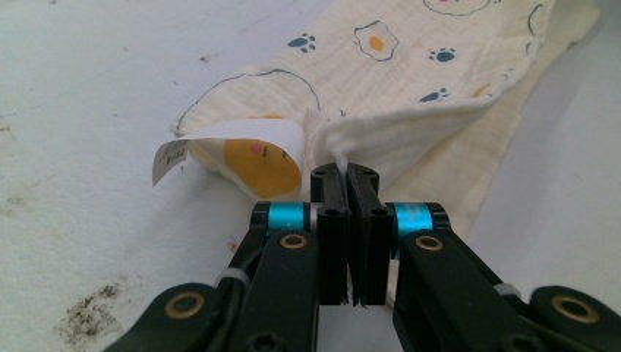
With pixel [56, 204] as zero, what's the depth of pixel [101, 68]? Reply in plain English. The difference in camera distance, pixel [101, 68] minus pixel [56, 204], is 5.8 centimetres.
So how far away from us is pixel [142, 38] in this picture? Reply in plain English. From the look of it, pixel [142, 38] is 22.1 centimetres from the camera.
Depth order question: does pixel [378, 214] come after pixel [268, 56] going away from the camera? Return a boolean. false
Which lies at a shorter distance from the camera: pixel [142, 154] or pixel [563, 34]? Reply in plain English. When pixel [142, 154] and pixel [563, 34] are compared by distance to the camera, the closer is pixel [142, 154].
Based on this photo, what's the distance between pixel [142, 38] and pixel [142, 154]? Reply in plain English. Going straight from pixel [142, 38] to pixel [142, 154] covers 10.9 centimetres.
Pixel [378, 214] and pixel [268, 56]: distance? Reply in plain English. The distance of pixel [378, 214] from pixel [268, 56] is about 16.3 centimetres.
